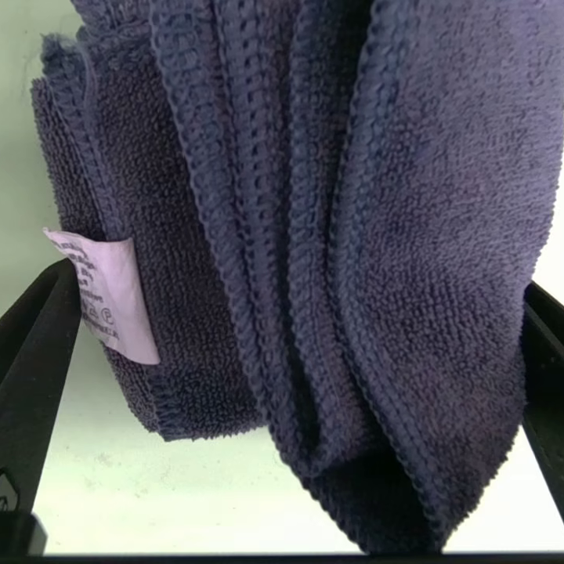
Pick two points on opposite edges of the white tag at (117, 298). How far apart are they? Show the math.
True span ≈ 2.8 cm
Edge pixels: (89, 239), (148, 364)
Span in the image = √((148 - 89)² + (364 - 239)²) = 138 px
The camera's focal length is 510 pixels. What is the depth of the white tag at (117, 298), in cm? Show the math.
Distance from the camera = focal length · true span / span in the image = 510 · 2.8 / 138 = 10.3 cm
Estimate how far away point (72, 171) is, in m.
0.092
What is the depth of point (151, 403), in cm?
10.7
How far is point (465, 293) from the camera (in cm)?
7.8
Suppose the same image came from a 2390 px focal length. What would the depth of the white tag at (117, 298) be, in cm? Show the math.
Distance from the camera = focal length · true span / span in the image = 2390 · 2.8 / 138 = 48.5 cm
